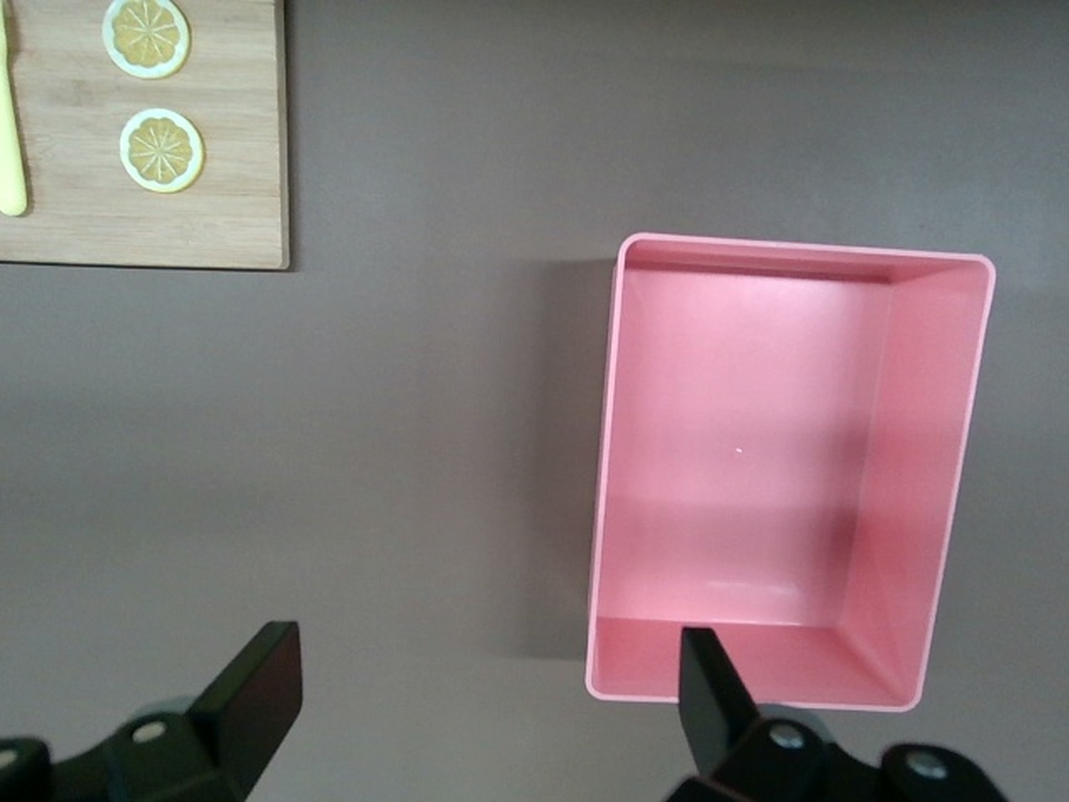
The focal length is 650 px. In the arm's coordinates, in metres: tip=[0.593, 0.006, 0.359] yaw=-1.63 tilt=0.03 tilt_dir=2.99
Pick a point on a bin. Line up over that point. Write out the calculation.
Bin: pixel (944, 502)
Going straight down, the gripper lands at: (522, 413)
Offset right in the picture ≈ 0.294 m
Offset up in the picture ≈ -0.052 m
Picture right, in the arm's axes = (cos(yaw), sin(yaw)) = (cos(-1.63), sin(-1.63)) = (-0.059, -0.998)
Picture up, in the arm's axes = (-sin(yaw), cos(yaw)) = (0.998, -0.059)
Move = offset right × picture right + offset up × picture up = 0.294 × (-0.059, -0.998) + (-0.052) × (0.998, -0.059) = (-0.069, -0.290) m
New position = tip + move = (0.593, 0.006) + (-0.069, -0.290) = (0.524, -0.284) m
Length of the move = √((-0.069)² + (-0.290)²) = 0.298 m
Already lined up (within 0.02 m)? 0.298 ≥ 0.02, so no
